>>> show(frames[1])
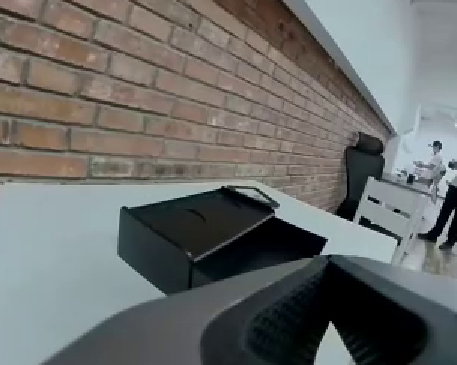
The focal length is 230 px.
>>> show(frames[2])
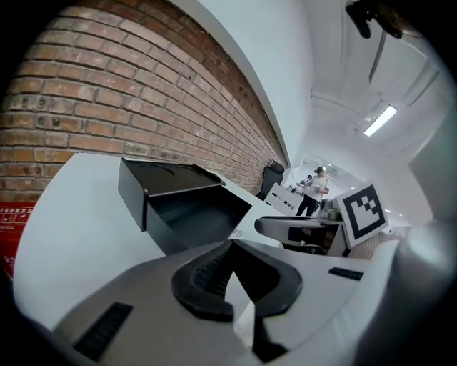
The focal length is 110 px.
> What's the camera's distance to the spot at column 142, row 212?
About 0.13 m.
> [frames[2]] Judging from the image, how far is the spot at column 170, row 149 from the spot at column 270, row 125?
About 1.12 m.
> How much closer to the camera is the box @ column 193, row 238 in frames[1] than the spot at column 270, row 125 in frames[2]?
0.80 m.
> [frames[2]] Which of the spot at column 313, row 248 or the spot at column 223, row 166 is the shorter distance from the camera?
The spot at column 313, row 248.
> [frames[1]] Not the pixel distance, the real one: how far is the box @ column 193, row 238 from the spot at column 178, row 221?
About 0.04 m.
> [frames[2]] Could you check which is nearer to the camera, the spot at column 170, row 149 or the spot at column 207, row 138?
The spot at column 170, row 149.
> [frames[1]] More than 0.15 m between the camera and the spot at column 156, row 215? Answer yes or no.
Yes.
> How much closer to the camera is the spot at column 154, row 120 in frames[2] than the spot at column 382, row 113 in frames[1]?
1.35 m.
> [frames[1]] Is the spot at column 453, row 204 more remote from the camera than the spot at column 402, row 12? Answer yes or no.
Yes.
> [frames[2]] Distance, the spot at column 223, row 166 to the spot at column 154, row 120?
About 0.59 m.
